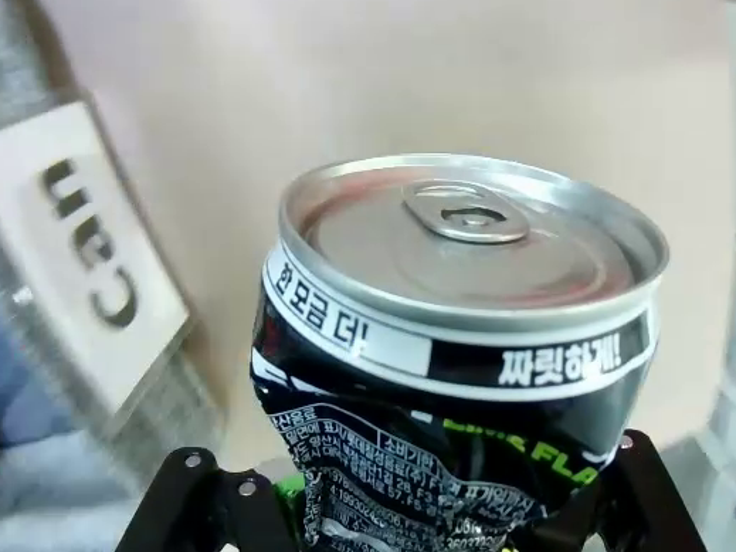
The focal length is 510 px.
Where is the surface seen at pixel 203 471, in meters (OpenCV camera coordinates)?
(-0.037, 0.044, 0.105)

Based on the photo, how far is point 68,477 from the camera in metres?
0.251

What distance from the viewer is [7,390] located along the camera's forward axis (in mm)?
245

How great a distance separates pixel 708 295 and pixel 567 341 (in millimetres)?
249

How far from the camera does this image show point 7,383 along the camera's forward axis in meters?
0.242

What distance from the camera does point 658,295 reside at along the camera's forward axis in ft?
0.807

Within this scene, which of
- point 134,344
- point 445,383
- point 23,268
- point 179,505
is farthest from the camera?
point 134,344

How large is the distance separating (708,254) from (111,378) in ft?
0.958

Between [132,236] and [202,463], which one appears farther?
[132,236]

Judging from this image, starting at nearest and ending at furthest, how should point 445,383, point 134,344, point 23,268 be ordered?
1. point 445,383
2. point 23,268
3. point 134,344

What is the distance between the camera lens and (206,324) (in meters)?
0.241

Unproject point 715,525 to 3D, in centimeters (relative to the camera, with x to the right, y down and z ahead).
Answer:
(112.7, 81.8, 126.0)

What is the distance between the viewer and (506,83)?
198mm

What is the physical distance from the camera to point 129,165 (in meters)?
0.206

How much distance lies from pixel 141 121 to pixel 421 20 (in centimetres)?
12.4

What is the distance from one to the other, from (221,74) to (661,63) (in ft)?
0.634

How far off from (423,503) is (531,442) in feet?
0.073

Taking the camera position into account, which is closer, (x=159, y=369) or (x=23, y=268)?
(x=23, y=268)

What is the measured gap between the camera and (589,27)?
188 millimetres

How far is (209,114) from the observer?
0.653 feet

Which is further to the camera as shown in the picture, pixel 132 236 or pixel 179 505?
pixel 132 236

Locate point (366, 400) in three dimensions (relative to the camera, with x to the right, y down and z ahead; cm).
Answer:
(0.0, 1.8, 7.1)

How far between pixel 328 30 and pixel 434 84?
0.048m
